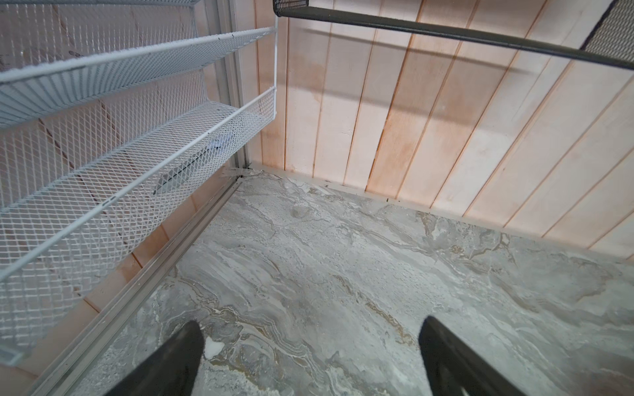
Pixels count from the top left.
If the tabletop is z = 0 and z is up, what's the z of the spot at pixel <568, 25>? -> 271mm
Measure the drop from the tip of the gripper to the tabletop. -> 175mm
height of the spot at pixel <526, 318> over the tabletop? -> 0mm
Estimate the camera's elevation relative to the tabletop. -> 276mm
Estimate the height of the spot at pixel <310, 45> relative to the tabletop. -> 213mm
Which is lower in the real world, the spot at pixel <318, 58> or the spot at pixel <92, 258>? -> the spot at pixel <92, 258>
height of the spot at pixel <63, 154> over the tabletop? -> 159mm
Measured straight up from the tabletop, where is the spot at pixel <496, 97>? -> 186mm
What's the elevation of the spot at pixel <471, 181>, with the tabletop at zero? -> 52mm
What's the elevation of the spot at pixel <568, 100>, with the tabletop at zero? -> 198mm
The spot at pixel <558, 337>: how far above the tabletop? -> 0mm
